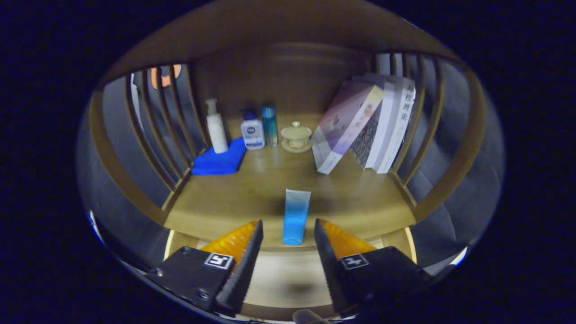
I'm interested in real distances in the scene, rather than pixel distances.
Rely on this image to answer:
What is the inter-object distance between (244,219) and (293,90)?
1.202 ft

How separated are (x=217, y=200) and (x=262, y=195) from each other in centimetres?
9.8

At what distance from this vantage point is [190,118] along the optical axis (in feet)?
1.059

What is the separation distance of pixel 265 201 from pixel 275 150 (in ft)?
0.667

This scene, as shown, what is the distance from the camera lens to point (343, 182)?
0.295 m

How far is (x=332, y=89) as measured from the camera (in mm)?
336

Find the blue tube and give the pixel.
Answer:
(295, 217)

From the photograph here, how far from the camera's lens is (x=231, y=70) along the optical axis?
28.2cm

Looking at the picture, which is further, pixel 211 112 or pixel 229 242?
pixel 211 112

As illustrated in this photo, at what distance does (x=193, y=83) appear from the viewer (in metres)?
0.279

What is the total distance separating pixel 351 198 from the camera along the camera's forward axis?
0.259 m

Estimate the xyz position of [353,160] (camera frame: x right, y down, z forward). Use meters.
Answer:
(0.164, -0.011, 0.360)

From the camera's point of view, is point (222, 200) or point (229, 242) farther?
point (222, 200)

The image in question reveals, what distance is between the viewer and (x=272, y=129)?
1.313 feet

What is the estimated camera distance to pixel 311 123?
0.407m

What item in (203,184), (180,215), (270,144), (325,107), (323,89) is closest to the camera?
(180,215)

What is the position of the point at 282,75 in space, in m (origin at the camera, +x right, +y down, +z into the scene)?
(-0.025, -0.266, 0.307)

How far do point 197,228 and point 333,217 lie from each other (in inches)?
9.95

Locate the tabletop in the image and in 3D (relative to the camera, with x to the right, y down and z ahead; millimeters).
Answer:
(360,198), at (135, 76, 257)
